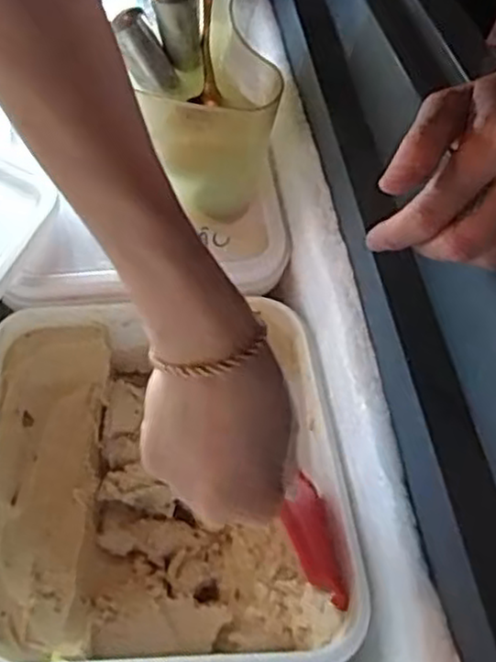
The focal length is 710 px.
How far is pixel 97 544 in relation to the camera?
1.734ft

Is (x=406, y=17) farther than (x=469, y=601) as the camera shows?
Yes

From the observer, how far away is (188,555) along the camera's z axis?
54.3 cm

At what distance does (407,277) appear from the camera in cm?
40.6

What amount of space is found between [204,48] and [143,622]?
1.261 ft

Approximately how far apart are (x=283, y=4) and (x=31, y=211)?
0.842 feet

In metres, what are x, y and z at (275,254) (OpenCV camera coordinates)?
(0.020, -0.060, 0.552)

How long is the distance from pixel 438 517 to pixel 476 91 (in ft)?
0.662

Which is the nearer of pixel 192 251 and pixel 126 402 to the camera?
pixel 192 251

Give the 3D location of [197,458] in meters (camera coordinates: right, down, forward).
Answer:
(-0.025, 0.056, 0.340)

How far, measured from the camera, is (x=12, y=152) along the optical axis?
1.803 feet

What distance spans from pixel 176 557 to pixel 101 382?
0.436ft

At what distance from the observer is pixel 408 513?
406mm

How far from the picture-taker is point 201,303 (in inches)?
12.43

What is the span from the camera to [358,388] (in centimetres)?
44.0

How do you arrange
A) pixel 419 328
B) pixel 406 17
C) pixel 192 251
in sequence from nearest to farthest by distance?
1. pixel 192 251
2. pixel 419 328
3. pixel 406 17

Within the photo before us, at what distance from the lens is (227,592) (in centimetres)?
52.6

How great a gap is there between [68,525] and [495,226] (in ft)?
1.140

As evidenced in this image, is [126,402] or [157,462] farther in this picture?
[126,402]

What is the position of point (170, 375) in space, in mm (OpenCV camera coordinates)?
(-37, 19, 335)

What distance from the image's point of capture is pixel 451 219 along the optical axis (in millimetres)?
317

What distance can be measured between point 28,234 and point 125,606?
0.861 feet

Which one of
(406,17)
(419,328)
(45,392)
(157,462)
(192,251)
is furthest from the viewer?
(45,392)
